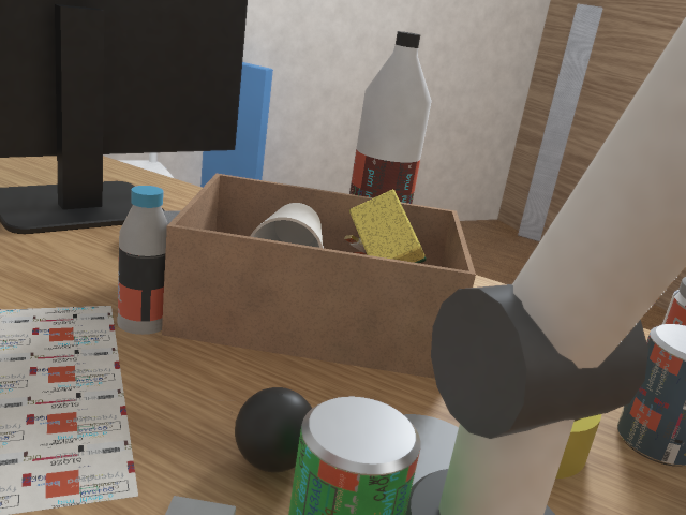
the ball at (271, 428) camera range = 49.5 centimeters
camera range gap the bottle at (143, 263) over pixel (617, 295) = 32.4 centimeters
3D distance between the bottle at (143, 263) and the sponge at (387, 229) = 26.1 centimeters
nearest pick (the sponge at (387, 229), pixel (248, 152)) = the sponge at (387, 229)
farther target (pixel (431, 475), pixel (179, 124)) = pixel (179, 124)
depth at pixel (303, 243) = 79.5 centimeters
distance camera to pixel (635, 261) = 32.1 centimeters
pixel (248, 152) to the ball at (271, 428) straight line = 250.5 centimeters
